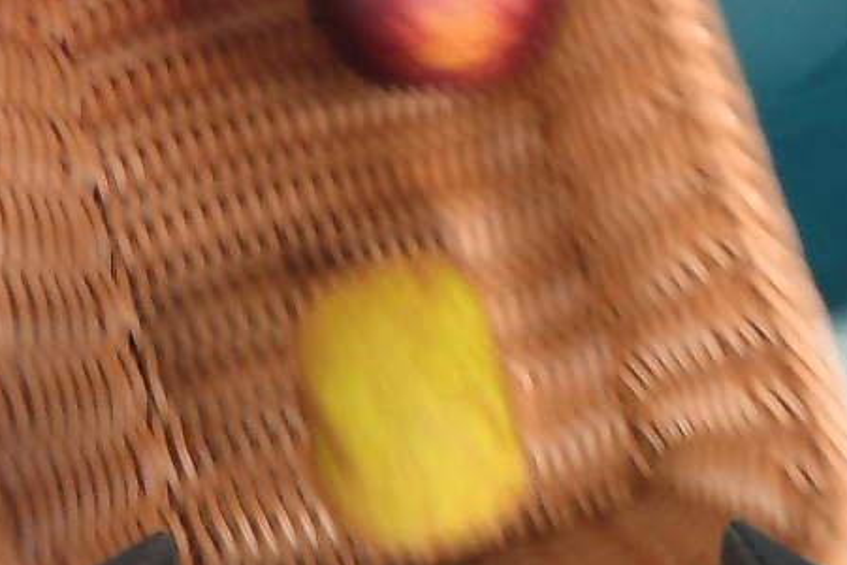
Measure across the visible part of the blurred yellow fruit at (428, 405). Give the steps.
True size ~ 4.7 cm
Edge pixels: (310, 435), (508, 386)
Apparent size = sqrt((508 - 310)**2 + (435 - 386)**2) = 204 px
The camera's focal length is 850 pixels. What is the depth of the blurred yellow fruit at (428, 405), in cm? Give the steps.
Depth = focal length * true size / apparent size = 850 * 4.7 / 204 = 19.6 cm
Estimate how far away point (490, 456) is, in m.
0.20
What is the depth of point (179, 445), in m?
0.23
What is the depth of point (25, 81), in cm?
22.4
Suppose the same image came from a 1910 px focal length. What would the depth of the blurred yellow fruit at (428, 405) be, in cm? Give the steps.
Depth = focal length * true size / apparent size = 1910 * 4.7 / 204 = 44.0 cm
